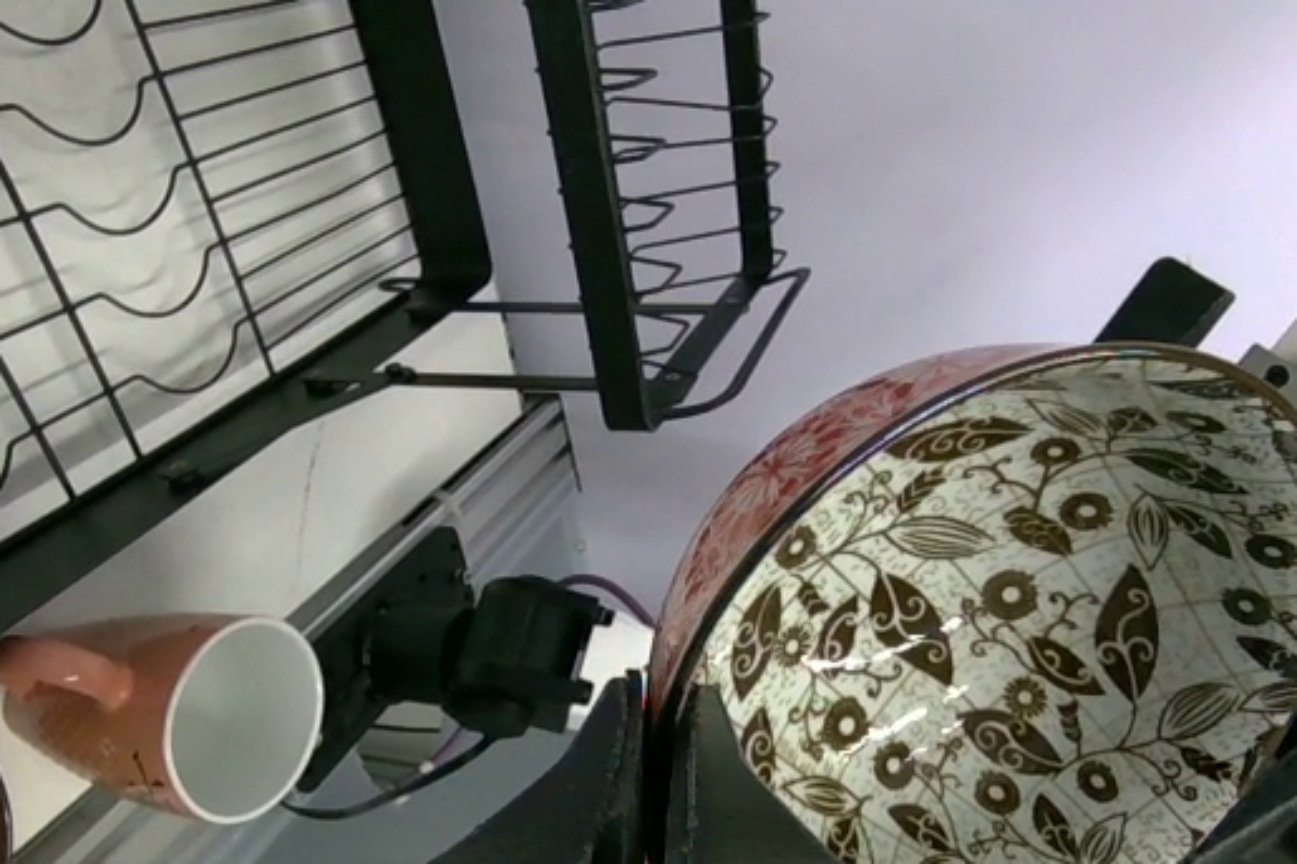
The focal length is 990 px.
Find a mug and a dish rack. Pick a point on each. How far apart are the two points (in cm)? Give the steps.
Mug: at (139, 726), depth ≈ 35.4 cm
Dish rack: at (195, 197), depth ≈ 44.0 cm
Offset in the image plane ≈ 22.7 cm
Depth offset = 44.0 - 35.4 = 8.6 cm
Total distance = √(offset in the image plane² + depth offset²) = √(22.7² + 8.6²) = 24.3 cm
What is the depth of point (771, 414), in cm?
77.5
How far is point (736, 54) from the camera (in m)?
0.47
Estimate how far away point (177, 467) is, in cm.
40.6
